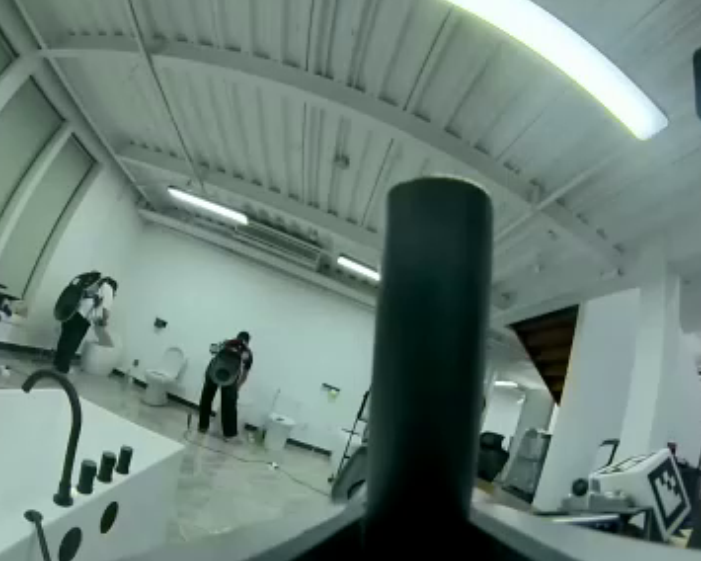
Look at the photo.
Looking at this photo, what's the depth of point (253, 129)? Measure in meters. 2.697 meters
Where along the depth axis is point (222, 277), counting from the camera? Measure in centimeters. 463.4 centimeters
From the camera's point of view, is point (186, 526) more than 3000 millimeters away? no
